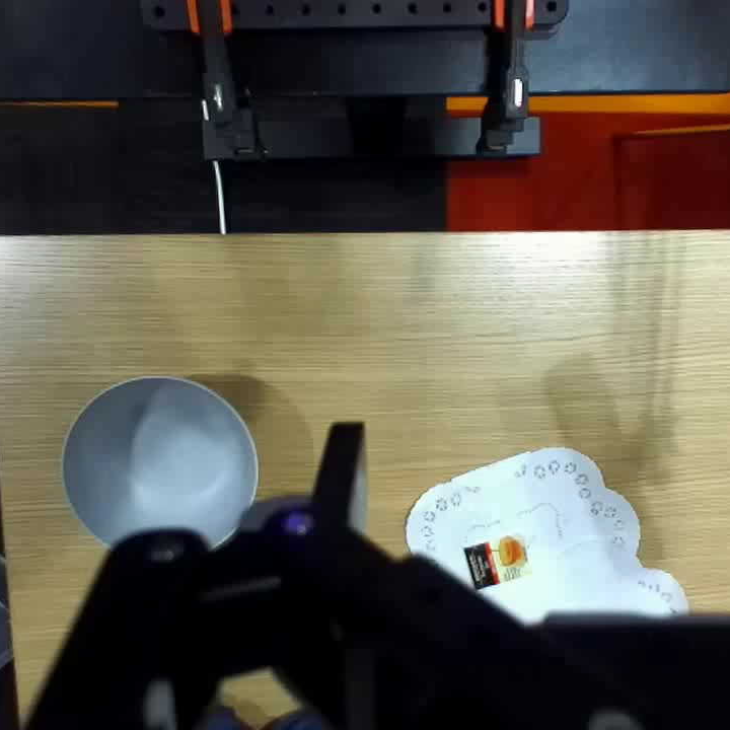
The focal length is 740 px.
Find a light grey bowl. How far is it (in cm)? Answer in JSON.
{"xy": [159, 449], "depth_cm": 71.2}
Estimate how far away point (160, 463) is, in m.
0.713
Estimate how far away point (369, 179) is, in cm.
151.2
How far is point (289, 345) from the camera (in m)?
0.719
